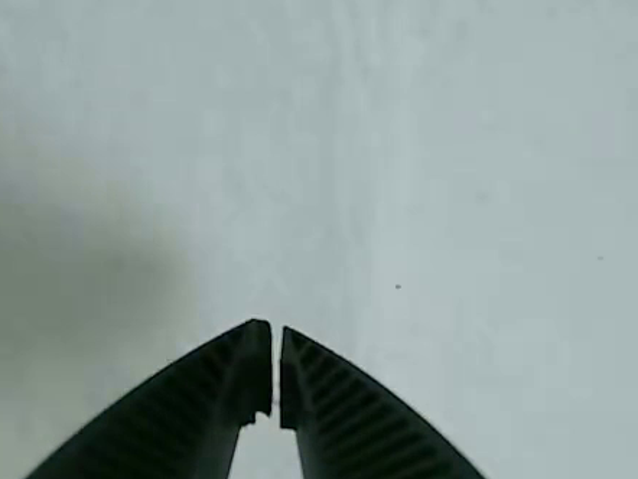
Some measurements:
Checking: how far is point (569, 308) from my camera right now? A rough figure will do. Answer in a sentence.
From the viewpoint of this photo, point (569, 308) is 0.17 m away.
Distance from camera to point (251, 261): does it exceed 0.3 m? Reply YES or NO.
NO.
what is distance of point (55, 202) to the camera
A rough figure will do. Answer in a sentence.
The estimated depth of point (55, 202) from the camera is 0.15 m.
Quick one: depth of point (175, 354)? A rough figure will do. Answer in a sentence.
Seen from the camera, point (175, 354) lies at a depth of 0.16 m.
What's the distance from my viewpoint to point (459, 35)? A rough figure will do. Answer in a sentence.
The estimated depth of point (459, 35) from the camera is 0.17 m.
From the camera, how far is point (62, 12)? A rough figure will do. Answer in a sentence.
Seen from the camera, point (62, 12) lies at a depth of 0.15 m.
